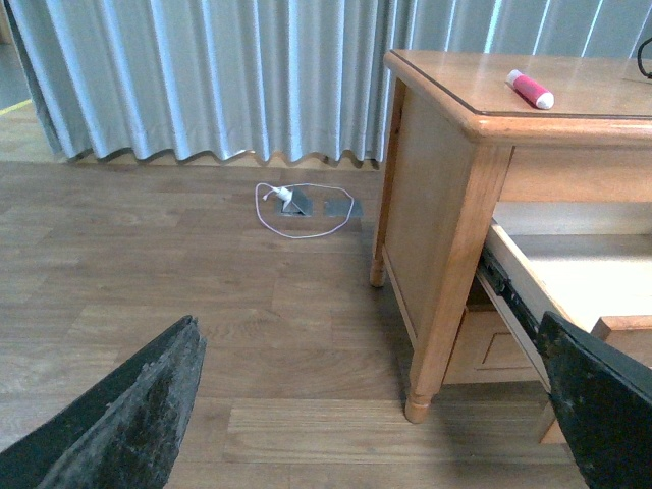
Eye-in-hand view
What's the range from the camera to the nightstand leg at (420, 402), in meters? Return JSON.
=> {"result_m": 0.651}
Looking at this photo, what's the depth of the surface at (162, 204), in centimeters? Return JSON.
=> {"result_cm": 135.4}
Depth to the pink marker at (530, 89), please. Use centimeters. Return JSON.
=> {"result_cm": 41.3}
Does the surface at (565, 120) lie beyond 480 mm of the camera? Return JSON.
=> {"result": false}
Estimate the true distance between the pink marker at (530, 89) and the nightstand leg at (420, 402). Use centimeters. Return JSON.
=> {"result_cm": 47.8}
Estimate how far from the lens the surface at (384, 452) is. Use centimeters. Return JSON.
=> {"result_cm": 64.6}
